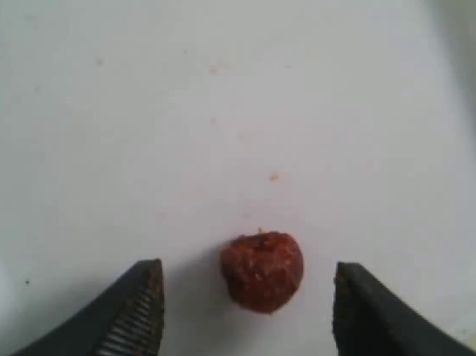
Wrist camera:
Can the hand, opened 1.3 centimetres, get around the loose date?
No

